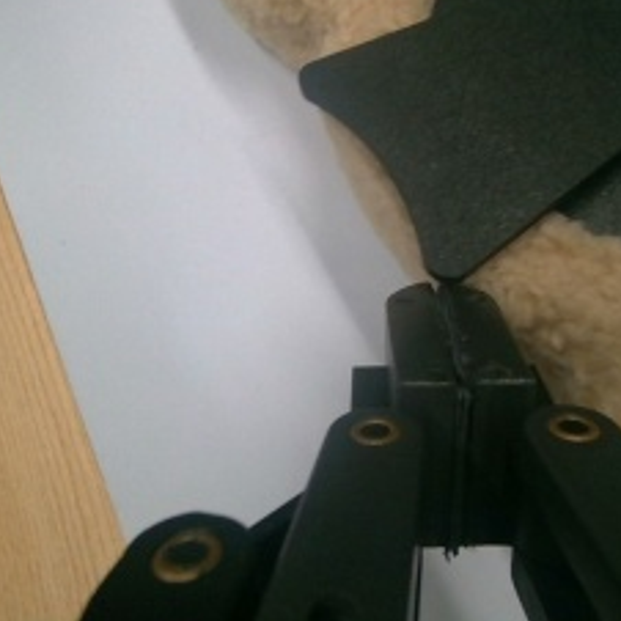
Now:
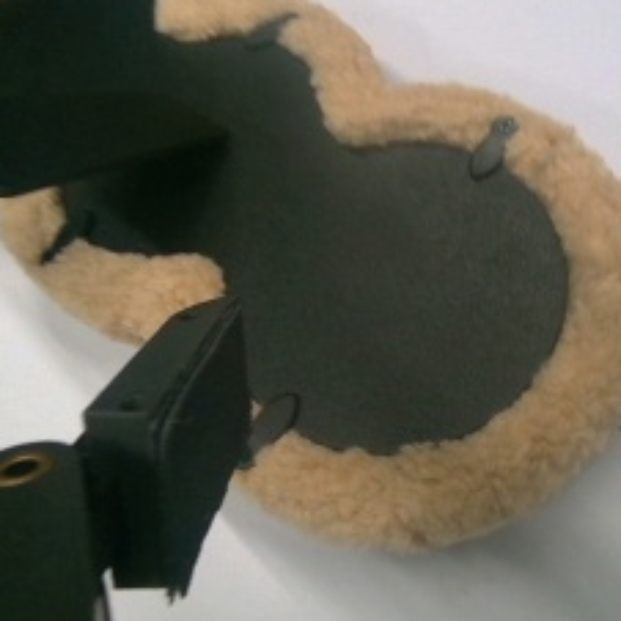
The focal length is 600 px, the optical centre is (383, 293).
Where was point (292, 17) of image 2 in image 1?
out of view
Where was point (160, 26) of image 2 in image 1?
out of view
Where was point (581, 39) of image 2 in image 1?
out of view
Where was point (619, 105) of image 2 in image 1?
out of view
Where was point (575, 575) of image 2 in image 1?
out of view
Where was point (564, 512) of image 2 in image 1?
out of view
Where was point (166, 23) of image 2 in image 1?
out of view
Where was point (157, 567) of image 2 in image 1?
on the gripper
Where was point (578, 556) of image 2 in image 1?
out of view
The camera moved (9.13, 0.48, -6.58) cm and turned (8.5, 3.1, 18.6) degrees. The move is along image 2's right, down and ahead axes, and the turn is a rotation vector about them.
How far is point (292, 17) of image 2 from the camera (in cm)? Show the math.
Match in image 1: out of view, so can't triangulate
Estimated depth ≈ 19.9 cm
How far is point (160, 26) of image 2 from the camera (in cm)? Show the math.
Match in image 1: out of view, so can't triangulate
Estimated depth ≈ 21.4 cm
